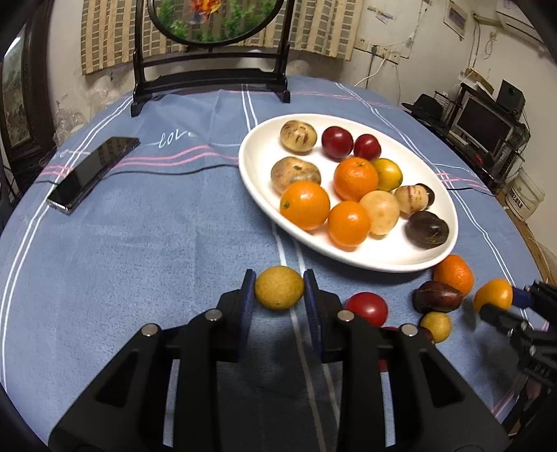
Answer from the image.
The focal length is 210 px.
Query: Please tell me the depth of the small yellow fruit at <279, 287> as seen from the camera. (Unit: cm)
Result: 10.4 cm
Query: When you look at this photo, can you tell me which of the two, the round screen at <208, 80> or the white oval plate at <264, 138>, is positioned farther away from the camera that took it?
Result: the round screen
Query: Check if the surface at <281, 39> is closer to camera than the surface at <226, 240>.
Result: no
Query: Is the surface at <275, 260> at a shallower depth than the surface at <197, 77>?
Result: yes
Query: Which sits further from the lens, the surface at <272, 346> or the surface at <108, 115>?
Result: the surface at <108, 115>
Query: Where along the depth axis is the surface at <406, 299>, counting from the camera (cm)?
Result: 14.4 cm
